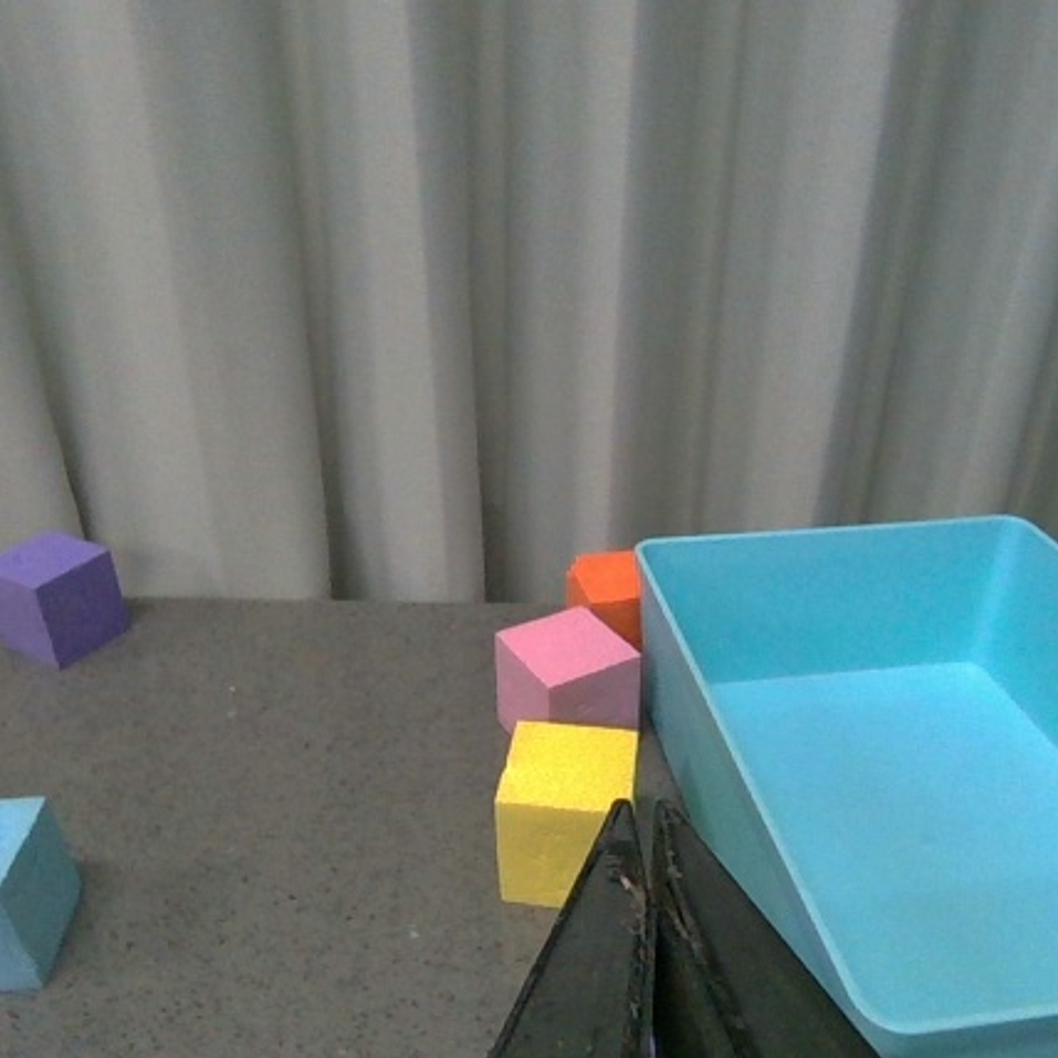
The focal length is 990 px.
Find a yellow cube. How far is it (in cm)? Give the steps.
Pixel: (564, 777)
Opposite edges: (553, 906), (571, 724)
Size in the image = √((571 − 553)² + (906 − 724)²) = 183 px
Physical size ≈ 8.4 cm
Depth = focal length × physical size ÷ size in the image = 990 × 8.4 ÷ 183 = 45.4 cm
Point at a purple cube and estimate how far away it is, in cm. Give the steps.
Pixel: (53, 594)
Opposite edges: (32, 538), (78, 657)
Size in the image = √((78 − 32)² + (657 − 538)²) = 128 px
Physical size ≈ 8.6 cm
Depth = focal length × physical size ÷ size in the image = 990 × 8.6 ÷ 128 = 66.5 cm
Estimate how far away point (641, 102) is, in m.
0.559
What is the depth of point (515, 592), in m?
0.769
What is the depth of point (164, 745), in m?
0.565
